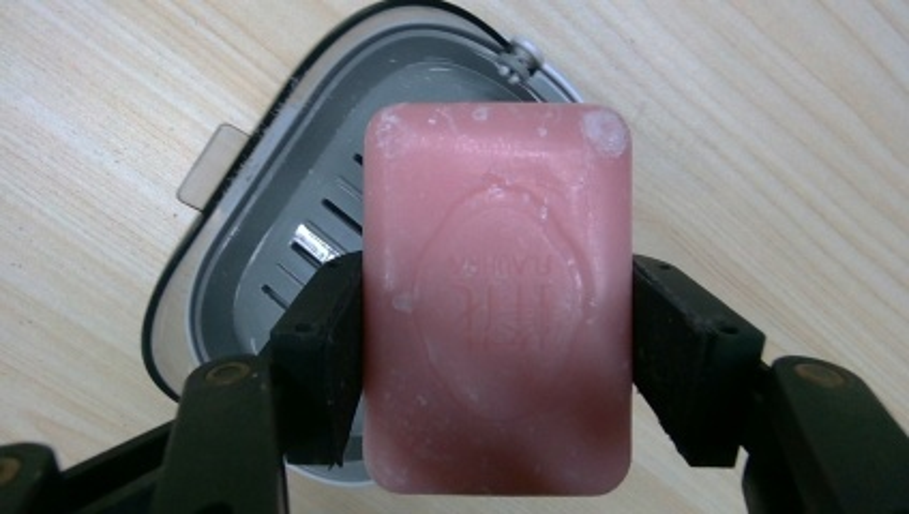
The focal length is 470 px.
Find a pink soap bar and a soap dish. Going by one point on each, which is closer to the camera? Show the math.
Pink soap bar: at (496, 228), depth ≈ 8.3 cm
Soap dish: at (273, 187), depth ≈ 13.1 cm
Comparison: 8.3 < 13.1
Answer: pink soap bar
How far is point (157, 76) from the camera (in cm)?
15.6
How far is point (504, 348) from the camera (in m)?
0.08
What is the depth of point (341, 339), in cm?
7.7
